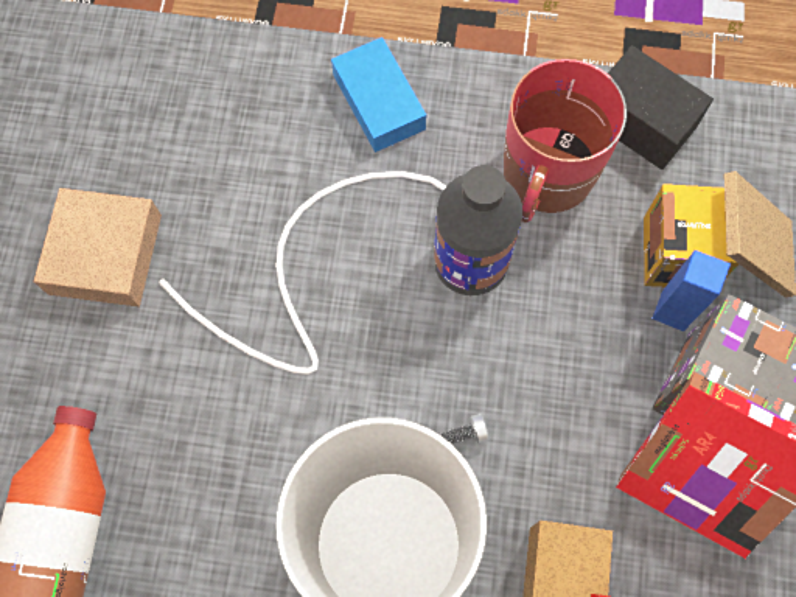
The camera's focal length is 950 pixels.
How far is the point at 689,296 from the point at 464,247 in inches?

6.9

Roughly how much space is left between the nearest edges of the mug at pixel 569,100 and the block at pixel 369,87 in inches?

2.9

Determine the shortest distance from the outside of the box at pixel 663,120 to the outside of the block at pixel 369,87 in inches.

5.6

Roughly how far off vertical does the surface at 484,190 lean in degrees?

90

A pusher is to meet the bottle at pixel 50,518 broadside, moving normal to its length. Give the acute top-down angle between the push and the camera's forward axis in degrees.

83

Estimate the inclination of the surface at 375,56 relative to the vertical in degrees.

90

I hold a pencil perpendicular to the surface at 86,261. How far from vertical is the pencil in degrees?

0

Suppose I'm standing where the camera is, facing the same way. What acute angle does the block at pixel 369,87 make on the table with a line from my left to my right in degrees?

64

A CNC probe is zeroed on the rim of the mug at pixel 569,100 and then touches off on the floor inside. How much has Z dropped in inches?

4.0

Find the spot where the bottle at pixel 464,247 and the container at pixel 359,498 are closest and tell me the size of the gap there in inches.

6.0

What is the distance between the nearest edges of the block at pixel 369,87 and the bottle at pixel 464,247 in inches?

3.8

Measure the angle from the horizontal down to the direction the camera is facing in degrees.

72

